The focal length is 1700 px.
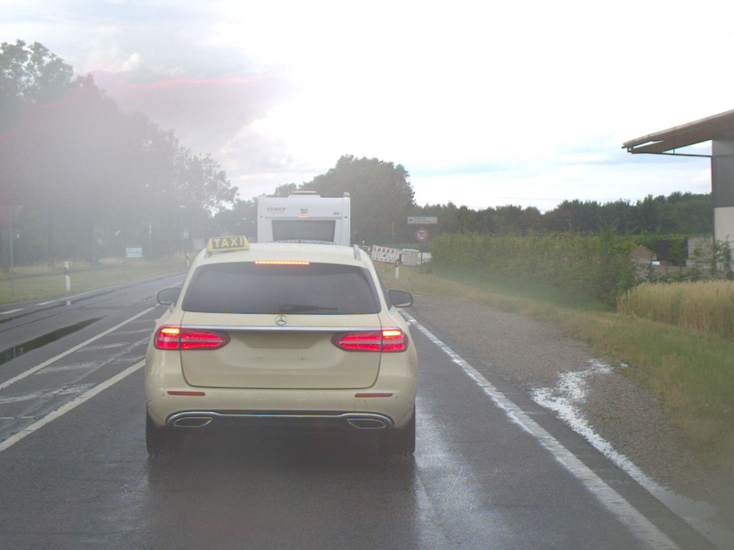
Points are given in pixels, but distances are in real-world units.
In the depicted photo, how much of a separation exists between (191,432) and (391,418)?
4.10 feet

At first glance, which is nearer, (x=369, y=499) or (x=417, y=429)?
(x=369, y=499)

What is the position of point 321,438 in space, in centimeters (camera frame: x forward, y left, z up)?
(1068, 29, -102)

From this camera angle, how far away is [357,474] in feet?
35.2

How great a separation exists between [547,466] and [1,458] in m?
3.70

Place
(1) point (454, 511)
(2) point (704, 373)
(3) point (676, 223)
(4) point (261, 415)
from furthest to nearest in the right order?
1. (3) point (676, 223)
2. (2) point (704, 373)
3. (4) point (261, 415)
4. (1) point (454, 511)

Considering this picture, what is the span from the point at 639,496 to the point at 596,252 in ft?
128

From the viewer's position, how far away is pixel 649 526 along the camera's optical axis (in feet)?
29.4

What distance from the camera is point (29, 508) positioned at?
9.66 meters

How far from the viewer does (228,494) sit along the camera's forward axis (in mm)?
10213

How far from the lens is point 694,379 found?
56.8 ft

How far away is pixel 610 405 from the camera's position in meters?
15.7

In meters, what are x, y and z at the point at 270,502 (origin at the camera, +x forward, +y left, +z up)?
(10.38, 0.58, -1.38)

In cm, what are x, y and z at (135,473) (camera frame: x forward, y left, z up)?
(1060, 144, -123)

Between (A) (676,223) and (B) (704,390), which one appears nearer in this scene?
(B) (704,390)

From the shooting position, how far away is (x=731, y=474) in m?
10.7

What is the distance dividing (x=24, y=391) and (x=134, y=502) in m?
7.06

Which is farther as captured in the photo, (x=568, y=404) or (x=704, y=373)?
(x=704, y=373)

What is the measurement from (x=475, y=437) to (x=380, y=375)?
2.58m

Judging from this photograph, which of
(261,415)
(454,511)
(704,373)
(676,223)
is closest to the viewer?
(454,511)

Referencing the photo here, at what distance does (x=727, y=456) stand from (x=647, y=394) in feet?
17.5

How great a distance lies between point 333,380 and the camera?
10.6 m

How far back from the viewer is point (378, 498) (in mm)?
10337
